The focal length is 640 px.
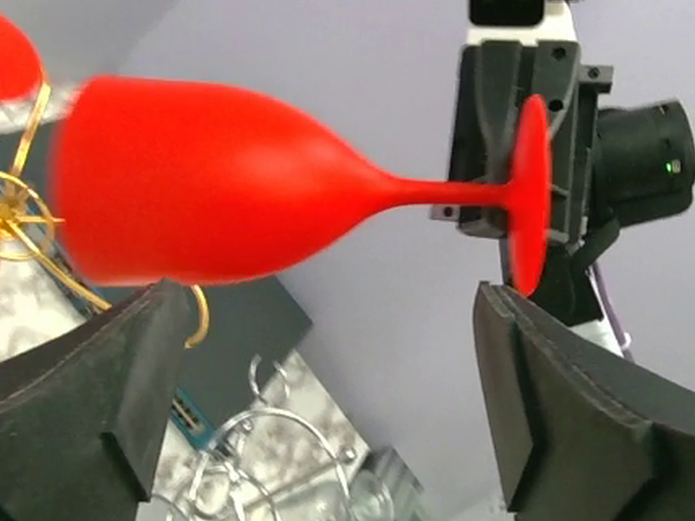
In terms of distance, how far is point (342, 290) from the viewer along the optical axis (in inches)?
38.60

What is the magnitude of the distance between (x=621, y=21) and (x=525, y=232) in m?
0.615

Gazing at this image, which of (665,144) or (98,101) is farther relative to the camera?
(665,144)

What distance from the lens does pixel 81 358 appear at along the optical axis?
0.099 m

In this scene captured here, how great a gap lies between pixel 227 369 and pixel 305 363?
214 millimetres

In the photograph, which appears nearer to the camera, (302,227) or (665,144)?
(302,227)

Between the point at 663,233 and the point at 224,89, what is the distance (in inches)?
26.74

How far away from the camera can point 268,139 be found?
0.731ft

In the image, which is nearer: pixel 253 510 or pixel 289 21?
pixel 253 510

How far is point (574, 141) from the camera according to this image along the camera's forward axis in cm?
30.6

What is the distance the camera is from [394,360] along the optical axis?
988mm

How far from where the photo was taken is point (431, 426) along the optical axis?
1.006m

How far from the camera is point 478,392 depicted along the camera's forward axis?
3.136 ft

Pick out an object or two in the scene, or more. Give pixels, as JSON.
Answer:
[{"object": "glass", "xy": [198, 182]}]

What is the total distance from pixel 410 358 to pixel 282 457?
9.51 inches

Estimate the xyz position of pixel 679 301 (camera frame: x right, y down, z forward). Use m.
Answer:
(0.415, 0.052, 0.787)

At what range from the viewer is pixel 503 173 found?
0.259 metres

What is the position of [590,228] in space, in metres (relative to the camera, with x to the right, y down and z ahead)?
(0.157, -0.020, 0.406)
